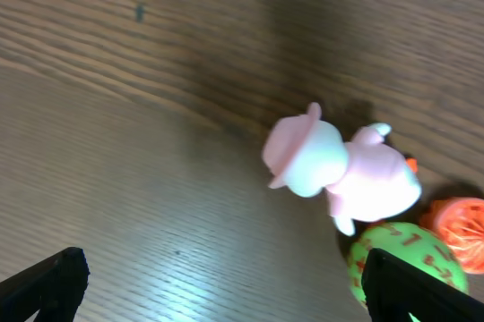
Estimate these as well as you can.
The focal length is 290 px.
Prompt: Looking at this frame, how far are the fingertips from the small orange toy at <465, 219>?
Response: about 20.0 cm

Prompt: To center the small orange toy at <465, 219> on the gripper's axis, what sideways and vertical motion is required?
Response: right by 17.1 cm and down by 5.2 cm

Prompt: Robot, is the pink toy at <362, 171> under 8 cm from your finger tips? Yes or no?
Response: no

